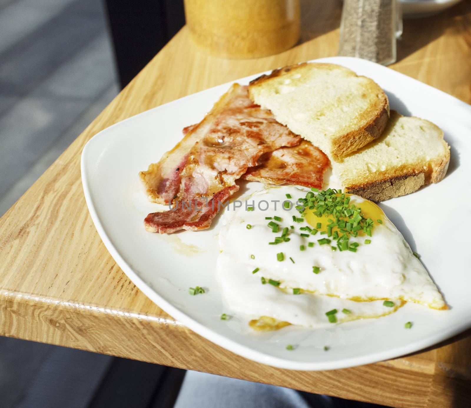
Prompt: In this photo, does the bacon strip at (x=217, y=148) lie less than 200 millimetres from the point the shot was taken from? Answer yes or no.
Response: no

Prompt: Okay, how far behind the egg yolk at (x=363, y=206) does the slice of toast at (x=325, y=105) sit in mm? Leave out the unit.
Response: 74

Prompt: Which sits further from the lens, the fried egg at (x=316, y=264) or pixel (x=376, y=115)?
Response: pixel (x=376, y=115)

Prompt: From this vantage point, how far off is pixel (x=399, y=181) in mm? Leave out the unit.
Response: 378

Prompt: Give me the direct distance from the fried egg at (x=316, y=264) to the egg yolk at (x=363, y=206). Report lengths in mm. Leave out the unit.
Response: 49

Prompt: Less than 1000 millimetres between the lens and pixel (x=224, y=93)? Answer yes or no.
Response: yes

Prompt: Measure how far the bacon strip at (x=217, y=148) and the slice of toast at (x=325, y=105) are from each other. Report lengths in mm. Leave out the unit.
Response: 82

